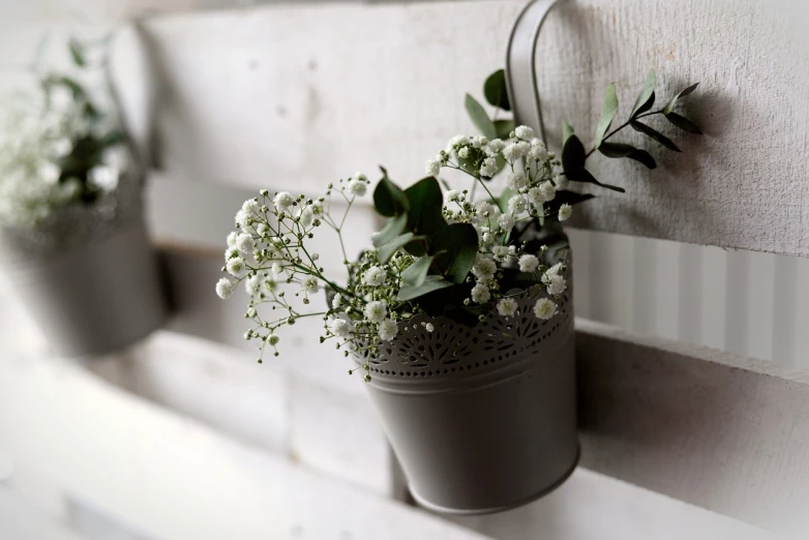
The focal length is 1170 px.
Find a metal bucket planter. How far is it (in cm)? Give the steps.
Pixel: (481, 408)
Edge pixels: (405, 472), (572, 331)
Apparent span = √((572 − 405)² + (472 − 331)²) = 219 px
Physical span ≈ 13.8 cm
Distance from the camera = focal length × physical span / apparent span = 1170 × 13.8 / 219 = 73.7 cm
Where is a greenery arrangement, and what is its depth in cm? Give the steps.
Pixel: (436, 232)
Edge pixels: (220, 294), (696, 132)
Apparent span = √((696 − 220)² + (294 − 132)²) = 503 px
Physical span ≈ 30.2 cm
Distance from the camera = focal length × physical span / apparent span = 1170 × 30.2 / 503 = 70.2 cm
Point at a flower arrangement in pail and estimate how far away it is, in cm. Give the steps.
Pixel: (448, 299)
Edge pixels: (427, 506), (493, 76)
Apparent span = √((493 − 427)² + (506 − 76)²) = 435 px
Physical span ≈ 26.6 cm
Distance from the camera = focal length × physical span / apparent span = 1170 × 26.6 / 435 = 71.5 cm
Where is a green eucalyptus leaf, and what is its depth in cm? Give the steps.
Pixel: (606, 114)
Edge pixels: (597, 147), (615, 85)
Apparent span = √((615 − 597)² + (147 − 85)²) = 65 px
Physical span ≈ 3.9 cm
Distance from the camera = focal length × physical span / apparent span = 1170 × 3.9 / 65 = 70.2 cm
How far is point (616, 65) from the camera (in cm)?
74.8
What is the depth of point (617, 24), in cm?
74.1
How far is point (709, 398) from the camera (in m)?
0.777
